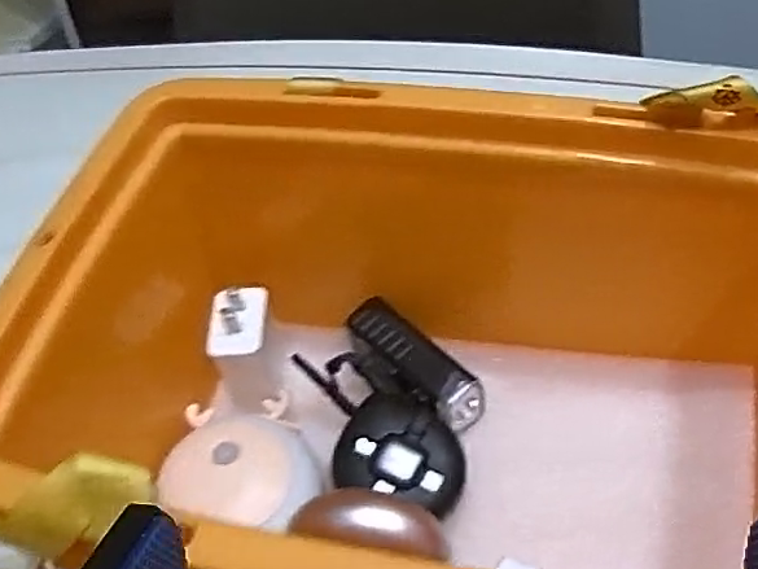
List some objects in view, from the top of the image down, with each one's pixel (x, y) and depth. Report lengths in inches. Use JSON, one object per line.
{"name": "round black device", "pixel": [394, 445], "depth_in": 12.4}
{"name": "brown oval object", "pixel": [356, 517], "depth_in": 10.6}

